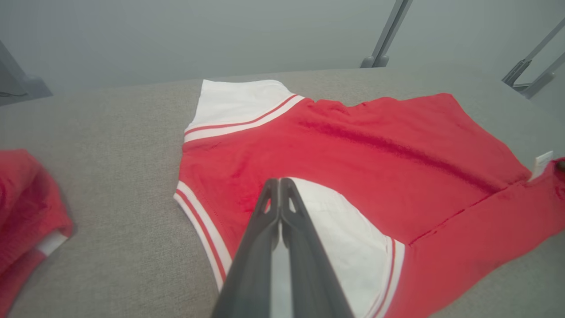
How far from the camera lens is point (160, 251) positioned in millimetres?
164

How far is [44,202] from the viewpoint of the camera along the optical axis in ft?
0.502

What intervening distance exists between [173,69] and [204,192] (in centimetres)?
52.3

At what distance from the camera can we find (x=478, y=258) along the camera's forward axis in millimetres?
189

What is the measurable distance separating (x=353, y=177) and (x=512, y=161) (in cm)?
24.8

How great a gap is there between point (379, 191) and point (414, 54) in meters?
0.825

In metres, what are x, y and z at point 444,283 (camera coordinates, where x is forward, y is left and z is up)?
(0.175, -0.140, -0.107)

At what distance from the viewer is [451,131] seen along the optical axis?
0.299m

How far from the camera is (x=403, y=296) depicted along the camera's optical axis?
161 mm

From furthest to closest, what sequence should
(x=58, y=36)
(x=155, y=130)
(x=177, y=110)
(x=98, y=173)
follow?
(x=58, y=36)
(x=177, y=110)
(x=155, y=130)
(x=98, y=173)

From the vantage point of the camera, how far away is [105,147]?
22.0 cm

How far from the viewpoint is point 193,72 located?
0.603 metres

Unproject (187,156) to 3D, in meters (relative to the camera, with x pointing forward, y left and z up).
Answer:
(0.213, 0.093, 0.003)

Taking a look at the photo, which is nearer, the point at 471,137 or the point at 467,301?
the point at 467,301

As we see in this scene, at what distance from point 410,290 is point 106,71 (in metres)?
0.727

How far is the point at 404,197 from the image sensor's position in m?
0.218

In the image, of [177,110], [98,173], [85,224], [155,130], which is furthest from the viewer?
[177,110]

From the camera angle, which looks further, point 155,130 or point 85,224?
point 155,130

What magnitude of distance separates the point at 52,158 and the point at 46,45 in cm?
45.1

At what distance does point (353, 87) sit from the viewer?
368 millimetres

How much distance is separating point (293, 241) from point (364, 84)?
37.4cm

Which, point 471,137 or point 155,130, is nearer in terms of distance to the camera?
point 155,130

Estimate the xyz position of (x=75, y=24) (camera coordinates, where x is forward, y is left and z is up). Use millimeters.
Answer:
(440, 437, 286)
